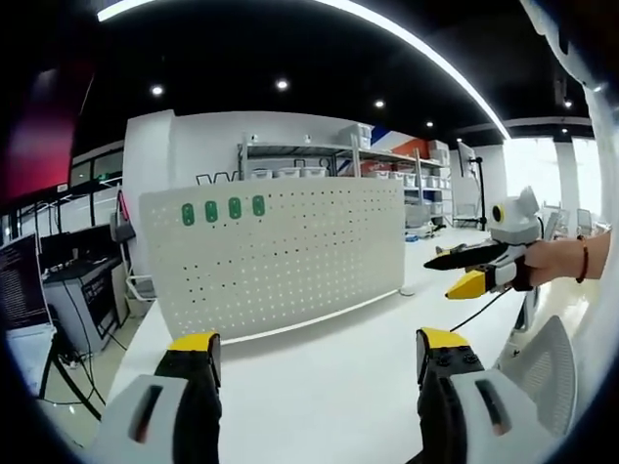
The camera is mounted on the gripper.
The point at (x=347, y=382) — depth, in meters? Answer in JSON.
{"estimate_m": 0.29}
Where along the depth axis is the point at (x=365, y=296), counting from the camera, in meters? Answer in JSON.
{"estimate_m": 0.58}
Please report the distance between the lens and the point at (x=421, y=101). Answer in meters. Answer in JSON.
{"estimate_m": 2.94}
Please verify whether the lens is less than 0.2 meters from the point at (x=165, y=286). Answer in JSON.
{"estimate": false}
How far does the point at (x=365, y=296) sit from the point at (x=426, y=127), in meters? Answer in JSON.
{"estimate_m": 5.15}
